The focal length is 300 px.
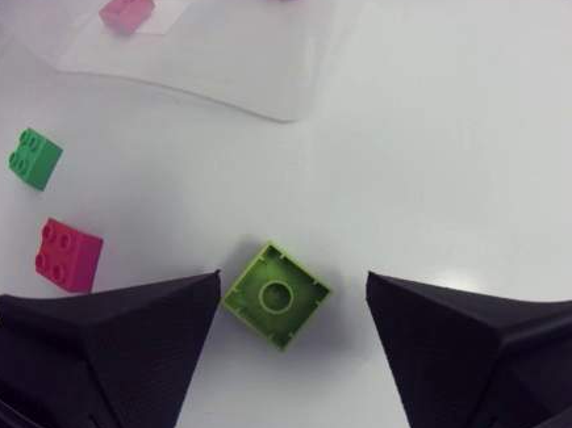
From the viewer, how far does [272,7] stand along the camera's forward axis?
175 millimetres

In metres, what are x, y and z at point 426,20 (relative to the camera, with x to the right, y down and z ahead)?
(0.104, -0.144, 0.170)

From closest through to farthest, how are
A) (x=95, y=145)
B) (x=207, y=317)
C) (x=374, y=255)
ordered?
(x=207, y=317)
(x=374, y=255)
(x=95, y=145)

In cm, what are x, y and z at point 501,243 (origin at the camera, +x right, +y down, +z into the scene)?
(11.6, 1.7, 13.1)

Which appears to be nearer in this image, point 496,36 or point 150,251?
point 150,251

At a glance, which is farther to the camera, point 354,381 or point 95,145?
point 95,145

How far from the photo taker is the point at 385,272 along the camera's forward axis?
0.132m

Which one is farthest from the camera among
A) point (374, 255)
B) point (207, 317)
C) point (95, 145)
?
point (95, 145)

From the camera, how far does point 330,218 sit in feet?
0.456

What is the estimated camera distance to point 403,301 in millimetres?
82

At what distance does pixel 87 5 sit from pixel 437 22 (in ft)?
1.089

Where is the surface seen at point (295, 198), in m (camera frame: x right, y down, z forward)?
(0.004, -0.007, 0.142)

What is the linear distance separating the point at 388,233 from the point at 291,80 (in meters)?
0.099

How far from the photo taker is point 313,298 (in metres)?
0.112

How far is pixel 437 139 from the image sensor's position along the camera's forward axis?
146 millimetres

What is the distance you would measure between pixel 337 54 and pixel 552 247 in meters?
0.181

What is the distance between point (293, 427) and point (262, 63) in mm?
197

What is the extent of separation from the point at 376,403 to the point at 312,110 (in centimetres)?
15.3

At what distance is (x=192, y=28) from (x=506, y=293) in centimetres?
25.9

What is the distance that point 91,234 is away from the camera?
0.468 ft

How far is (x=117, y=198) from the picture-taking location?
147 millimetres

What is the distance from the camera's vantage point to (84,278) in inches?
5.09

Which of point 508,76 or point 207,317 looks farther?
point 508,76
